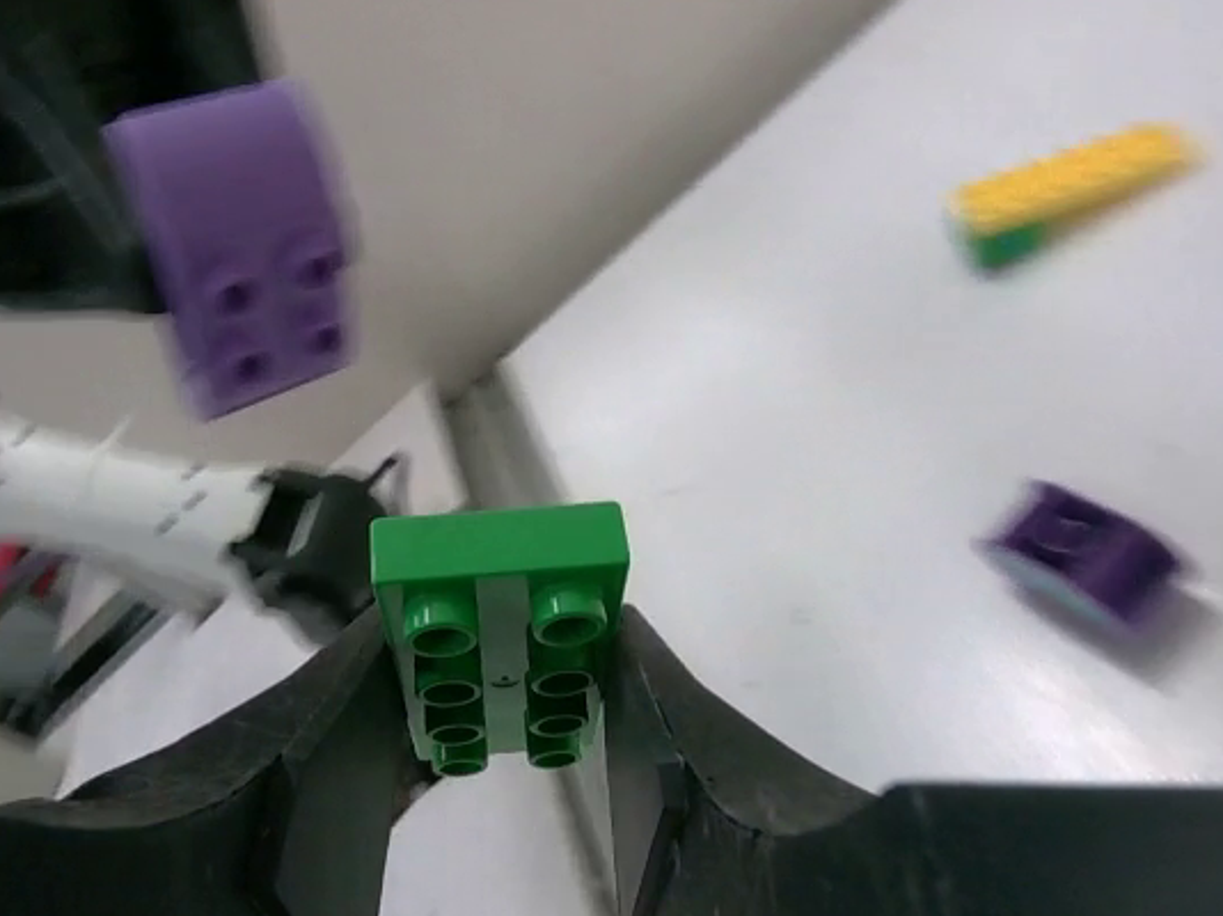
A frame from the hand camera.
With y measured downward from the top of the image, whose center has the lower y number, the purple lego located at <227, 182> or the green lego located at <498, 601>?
the purple lego
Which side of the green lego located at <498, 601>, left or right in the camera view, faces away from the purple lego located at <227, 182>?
right
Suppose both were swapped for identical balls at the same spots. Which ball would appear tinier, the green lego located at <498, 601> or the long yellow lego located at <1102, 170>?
the long yellow lego
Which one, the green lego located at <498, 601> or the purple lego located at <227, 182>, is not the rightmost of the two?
the purple lego
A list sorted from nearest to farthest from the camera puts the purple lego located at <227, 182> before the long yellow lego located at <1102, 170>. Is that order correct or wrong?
correct
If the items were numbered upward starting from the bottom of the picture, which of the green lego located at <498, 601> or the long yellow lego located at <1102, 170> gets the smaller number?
the green lego
